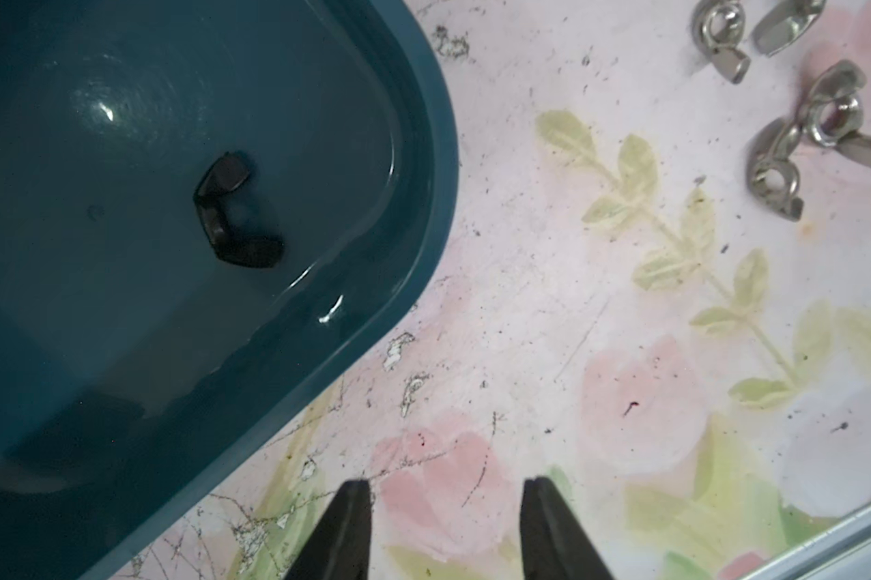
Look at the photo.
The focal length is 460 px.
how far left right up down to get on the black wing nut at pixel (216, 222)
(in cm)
8.2 centimeters left and 2.2 centimeters up.

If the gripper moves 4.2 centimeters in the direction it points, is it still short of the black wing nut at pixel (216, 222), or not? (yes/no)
Yes

